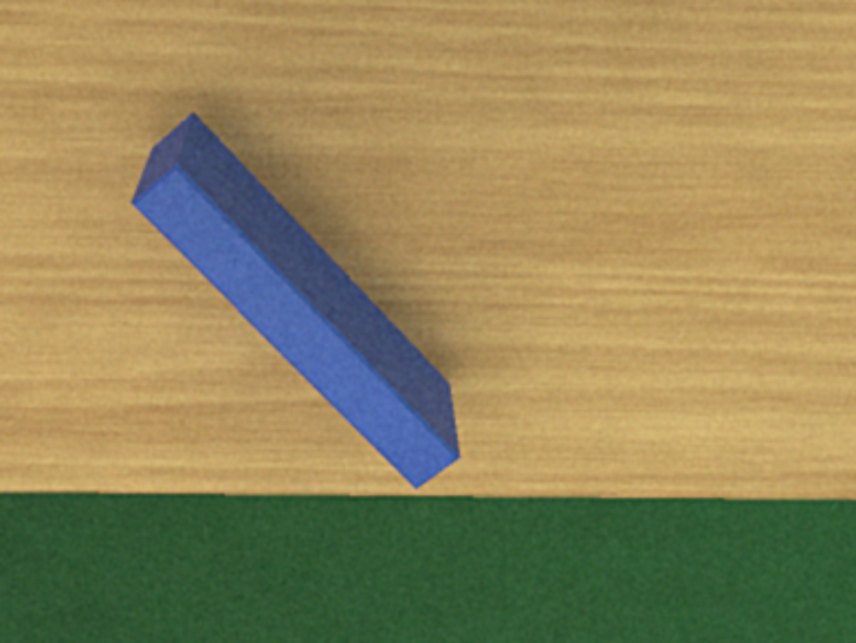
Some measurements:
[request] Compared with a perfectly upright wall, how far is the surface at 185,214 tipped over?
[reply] 90 deg
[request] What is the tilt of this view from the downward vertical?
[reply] 26 deg
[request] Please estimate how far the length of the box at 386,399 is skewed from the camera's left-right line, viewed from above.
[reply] 51 deg
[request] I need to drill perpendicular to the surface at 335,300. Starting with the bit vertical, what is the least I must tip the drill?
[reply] 90 deg
